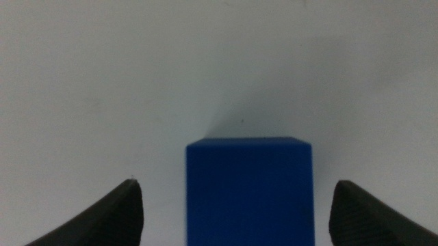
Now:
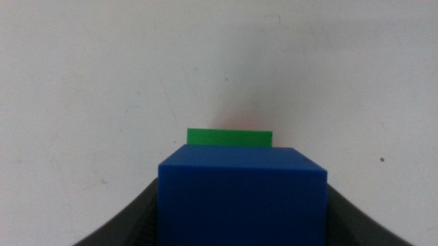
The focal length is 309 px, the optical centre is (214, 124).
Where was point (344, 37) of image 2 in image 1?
out of view
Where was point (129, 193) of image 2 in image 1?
out of view
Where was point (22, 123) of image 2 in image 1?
out of view
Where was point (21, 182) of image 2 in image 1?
out of view
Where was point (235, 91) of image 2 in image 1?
out of view
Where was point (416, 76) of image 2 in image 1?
out of view
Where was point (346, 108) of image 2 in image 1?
out of view
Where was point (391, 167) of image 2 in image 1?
out of view
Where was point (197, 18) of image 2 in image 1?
out of view
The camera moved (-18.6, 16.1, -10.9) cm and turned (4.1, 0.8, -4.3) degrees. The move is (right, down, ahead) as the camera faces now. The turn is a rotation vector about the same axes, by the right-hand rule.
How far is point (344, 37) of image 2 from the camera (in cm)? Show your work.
Match in image 1: out of view, so can't triangulate
Depth by eye ≈ 27.7 cm
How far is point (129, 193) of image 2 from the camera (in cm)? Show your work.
Match in image 1: out of view, so can't triangulate
Depth by eye ≈ 27.1 cm
